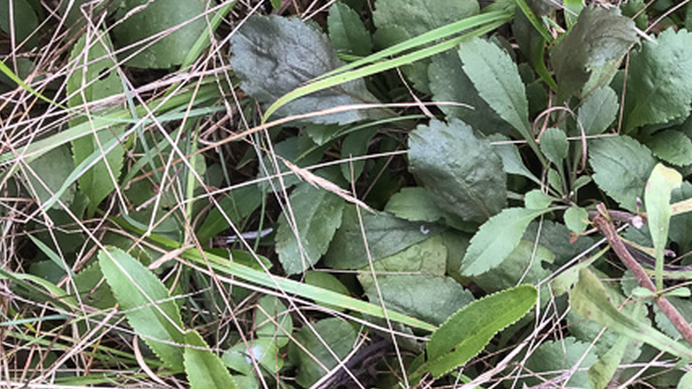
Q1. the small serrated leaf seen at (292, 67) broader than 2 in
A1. No

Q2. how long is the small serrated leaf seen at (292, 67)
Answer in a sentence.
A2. Based on the photo, the length of the small serrated leaf seen at (292, 67) is estimated at 2.3 in.

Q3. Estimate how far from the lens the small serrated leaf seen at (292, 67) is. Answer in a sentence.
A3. The small serrated leaf seen at (292, 67) lies at roughly 15.5 in from the camera.

